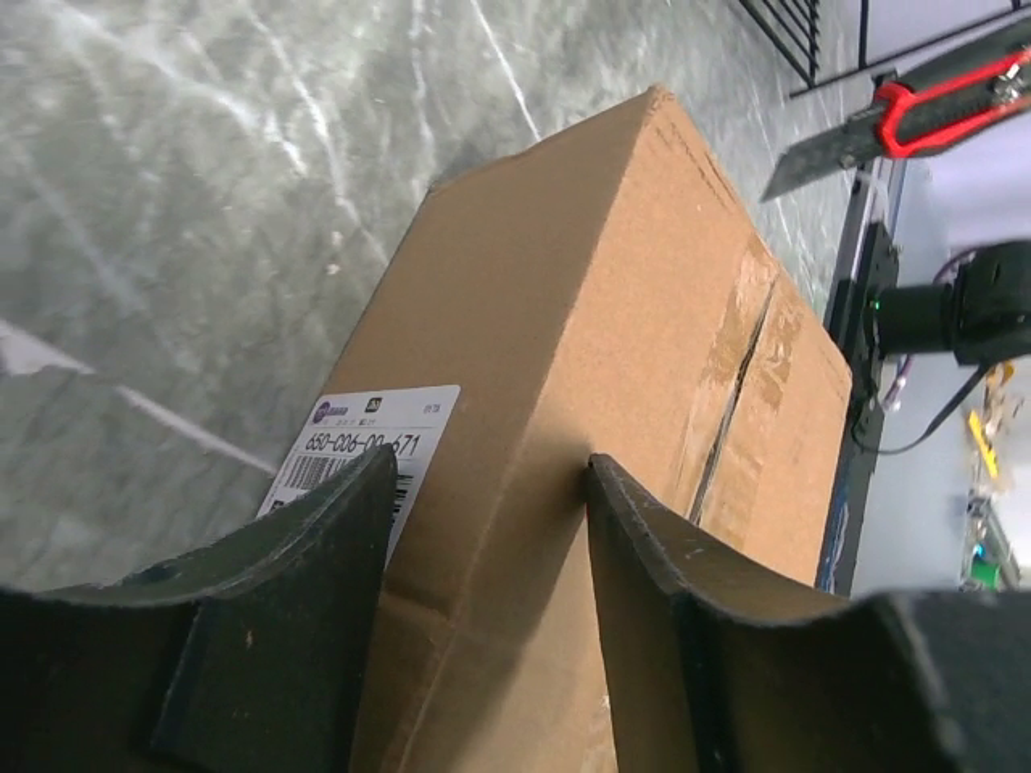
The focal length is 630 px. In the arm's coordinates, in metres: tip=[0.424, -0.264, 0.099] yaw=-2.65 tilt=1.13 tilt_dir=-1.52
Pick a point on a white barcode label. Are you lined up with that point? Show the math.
White barcode label: pixel (406, 419)
Spot straight below the gripper: (488, 465)
Gap right in the image ≈ -0.006 m
Gap up in the image ≈ 0.011 m
Image right, in the arm's axes = (cos(yaw), sin(yaw)) = (cos(-2.65), sin(-2.65)) = (-0.882, -0.472)
Image up, in the arm's axes = (-sin(yaw), cos(yaw)) = (0.472, -0.882)
Move = gap right * image right + gap up * image up = -0.006 * (-0.882, -0.472) + 0.011 * (0.472, -0.882) = (0.010, -0.007) m
New position = tip + move = (0.424, -0.264) + (0.010, -0.007) = (0.434, -0.271) m
Length of the move = sqrt(0.010^2 + (-0.007)^2) = 0.012 m
Lined up (within 0.02 m)? 0.012 < 0.02, so yes
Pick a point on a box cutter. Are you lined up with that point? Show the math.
Box cutter: pixel (975, 87)
Spot straight below the gripper: (488, 465)
Gap right in the image ≈ 0.162 m
Gap up in the image ≈ 0.130 m
Image right, in the arm's axes = (cos(yaw), sin(yaw)) = (cos(-2.65), sin(-2.65)) = (-0.882, -0.472)
Image up, in the arm's axes = (-sin(yaw), cos(yaw)) = (0.472, -0.882)
Move = gap right * image right + gap up * image up = 0.162 * (-0.882, -0.472) + 0.130 * (0.472, -0.882) = (-0.082, -0.191) m
New position = tip + move = (0.424, -0.264) + (-0.082, -0.191) = (0.342, -0.455) m
Length of the move = sqrt((-0.082)^2 + (-0.191)^2) = 0.208 m
Lined up (within 0.02 m)? 0.208 >= 0.02, so no
